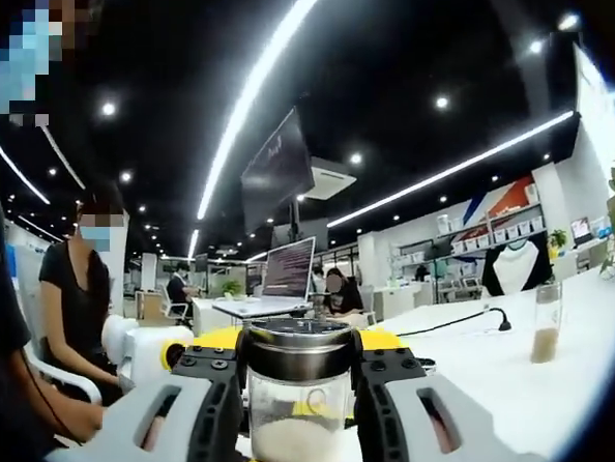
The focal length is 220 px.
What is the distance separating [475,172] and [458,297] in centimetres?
268.9

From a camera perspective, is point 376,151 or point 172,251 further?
point 172,251

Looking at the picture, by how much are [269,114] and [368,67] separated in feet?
4.209

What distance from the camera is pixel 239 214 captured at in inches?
200.26

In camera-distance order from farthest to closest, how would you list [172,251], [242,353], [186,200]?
[172,251] > [186,200] > [242,353]

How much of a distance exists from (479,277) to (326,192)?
11.304ft

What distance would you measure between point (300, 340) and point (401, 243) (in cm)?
583.2

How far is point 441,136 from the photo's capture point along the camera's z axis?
2.723m

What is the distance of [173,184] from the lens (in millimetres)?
3495

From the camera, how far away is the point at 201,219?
5069 millimetres

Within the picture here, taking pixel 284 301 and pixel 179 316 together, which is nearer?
pixel 284 301

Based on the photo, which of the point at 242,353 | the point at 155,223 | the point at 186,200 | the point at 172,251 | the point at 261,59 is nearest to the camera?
the point at 242,353

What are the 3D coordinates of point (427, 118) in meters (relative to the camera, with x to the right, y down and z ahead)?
(1.665, -1.543, 2.403)

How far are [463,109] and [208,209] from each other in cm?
526.7

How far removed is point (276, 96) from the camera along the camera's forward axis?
2.102 metres

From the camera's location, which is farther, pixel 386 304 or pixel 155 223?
pixel 155 223

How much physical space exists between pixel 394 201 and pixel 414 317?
4.695 metres

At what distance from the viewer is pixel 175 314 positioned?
9.143ft

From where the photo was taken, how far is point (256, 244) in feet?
18.016

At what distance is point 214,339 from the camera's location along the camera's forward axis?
3.20 inches

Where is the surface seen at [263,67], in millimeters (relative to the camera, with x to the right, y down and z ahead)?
(-336, -1303, 1365)

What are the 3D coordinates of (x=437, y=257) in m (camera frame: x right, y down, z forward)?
(2.219, 0.447, 3.247)

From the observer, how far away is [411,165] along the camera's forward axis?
3552 millimetres
